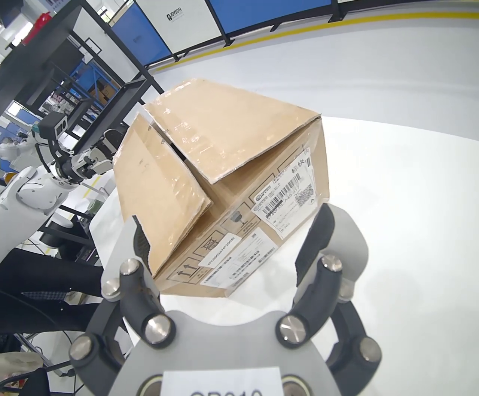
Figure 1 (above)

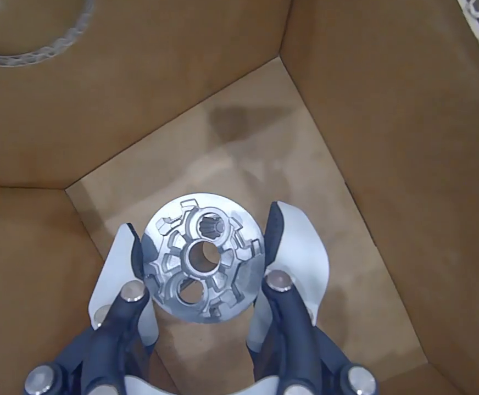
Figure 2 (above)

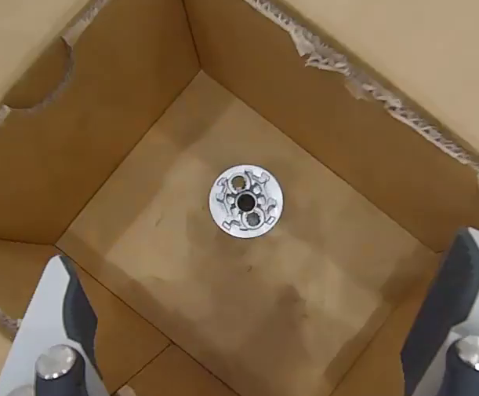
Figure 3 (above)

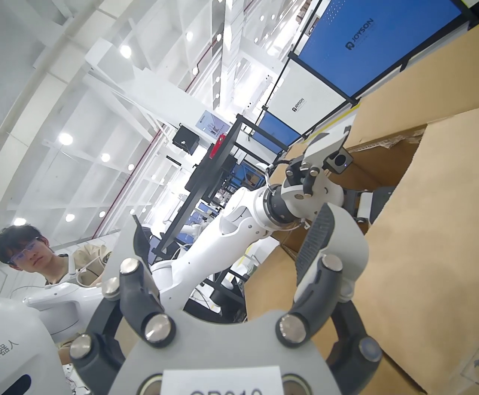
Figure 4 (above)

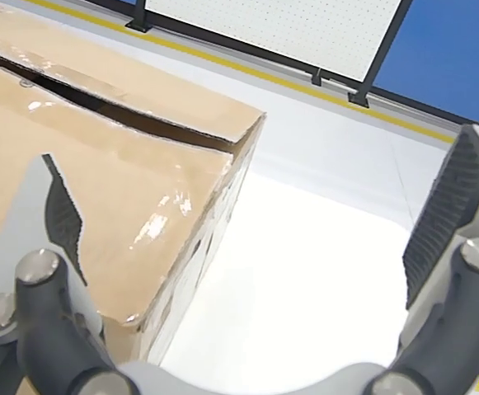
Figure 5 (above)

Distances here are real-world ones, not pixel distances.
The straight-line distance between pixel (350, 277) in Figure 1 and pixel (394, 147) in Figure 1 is 296 mm.
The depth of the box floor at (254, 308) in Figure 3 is 343 mm.
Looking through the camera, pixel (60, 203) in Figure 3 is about 333 mm away.
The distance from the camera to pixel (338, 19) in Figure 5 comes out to 2170 mm.
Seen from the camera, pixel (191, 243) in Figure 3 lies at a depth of 356 mm.
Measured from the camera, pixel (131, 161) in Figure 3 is 373 mm away.
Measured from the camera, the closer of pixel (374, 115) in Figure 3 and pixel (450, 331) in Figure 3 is pixel (450, 331) in Figure 3.
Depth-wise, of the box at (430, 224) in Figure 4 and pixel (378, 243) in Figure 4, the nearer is the box at (430, 224) in Figure 4.
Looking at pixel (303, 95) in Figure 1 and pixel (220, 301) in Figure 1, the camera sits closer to pixel (220, 301) in Figure 1.
